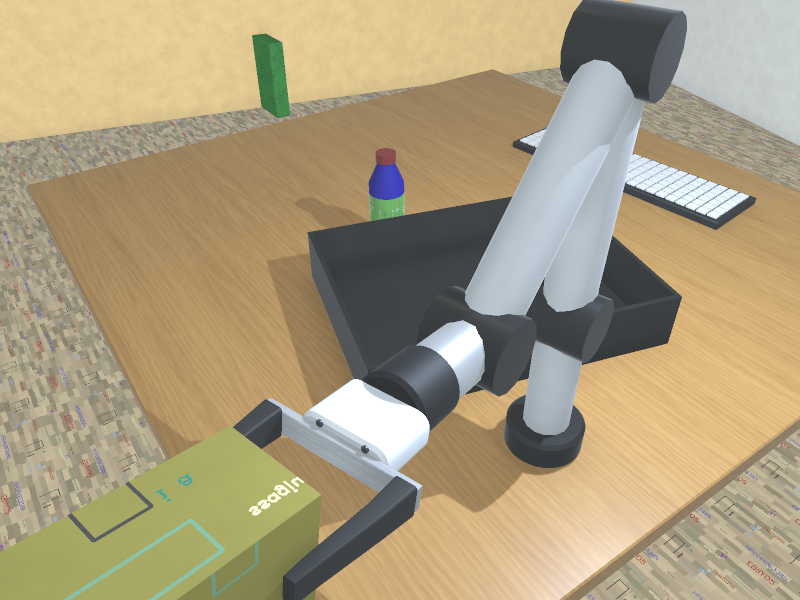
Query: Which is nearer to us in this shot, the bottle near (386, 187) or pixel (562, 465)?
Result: pixel (562, 465)
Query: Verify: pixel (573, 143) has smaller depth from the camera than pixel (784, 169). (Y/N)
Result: Y
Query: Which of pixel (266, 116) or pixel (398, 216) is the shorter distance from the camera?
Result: pixel (398, 216)
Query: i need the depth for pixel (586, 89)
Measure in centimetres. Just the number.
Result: 48.0
